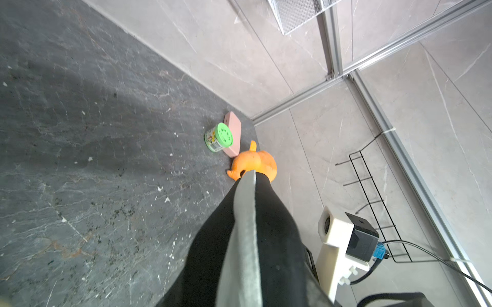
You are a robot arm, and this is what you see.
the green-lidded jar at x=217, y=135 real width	8.1 centimetres.
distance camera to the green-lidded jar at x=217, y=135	46.2 centimetres.
